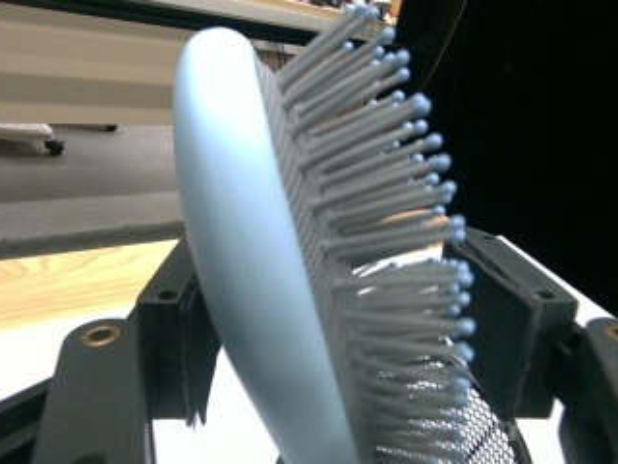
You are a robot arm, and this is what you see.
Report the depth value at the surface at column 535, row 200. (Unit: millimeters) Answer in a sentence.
From the viewpoint of this photo, the surface at column 535, row 200 is 1219 mm away.

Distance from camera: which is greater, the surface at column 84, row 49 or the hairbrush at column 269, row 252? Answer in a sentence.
Of the surface at column 84, row 49 and the hairbrush at column 269, row 252, the camera is farther from the surface at column 84, row 49.

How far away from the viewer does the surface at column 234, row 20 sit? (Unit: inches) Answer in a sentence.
The depth of the surface at column 234, row 20 is 35.7 in.

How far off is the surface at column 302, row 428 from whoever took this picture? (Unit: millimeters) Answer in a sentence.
Seen from the camera, the surface at column 302, row 428 lies at a depth of 65 mm.

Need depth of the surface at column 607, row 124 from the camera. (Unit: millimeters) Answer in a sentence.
The distance between the lens and the surface at column 607, row 124 is 1037 mm.

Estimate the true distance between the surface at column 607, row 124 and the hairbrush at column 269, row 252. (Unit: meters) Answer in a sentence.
Taking depth into account, the surface at column 607, row 124 and the hairbrush at column 269, row 252 are 1.248 m apart.

